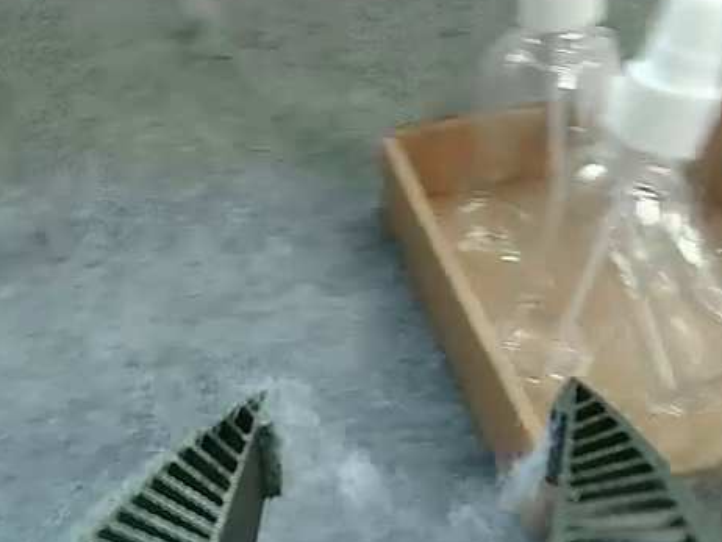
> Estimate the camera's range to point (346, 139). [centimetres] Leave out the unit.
34.1
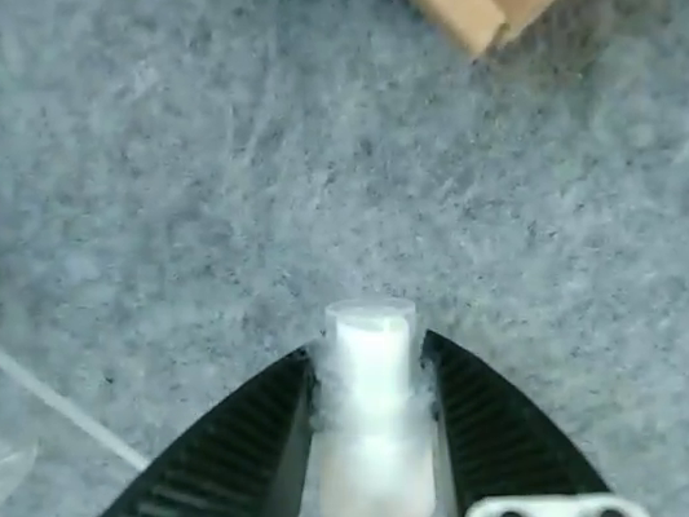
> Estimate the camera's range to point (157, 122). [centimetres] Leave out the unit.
12.6
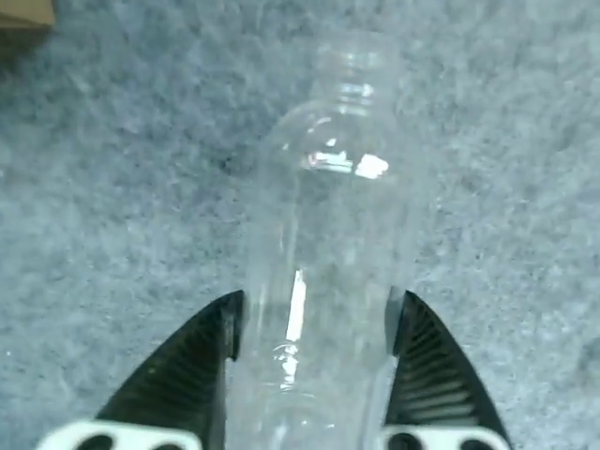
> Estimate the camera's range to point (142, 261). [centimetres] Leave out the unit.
14.8
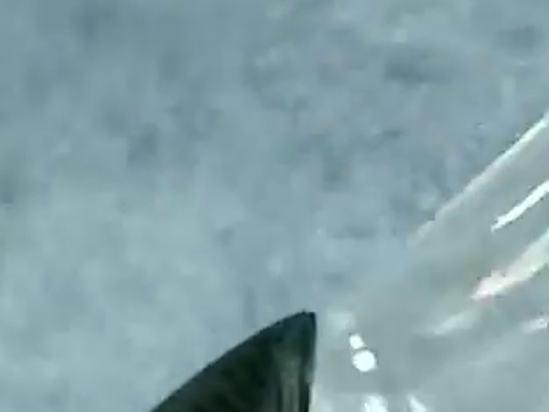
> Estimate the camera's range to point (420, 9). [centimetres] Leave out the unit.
12.9
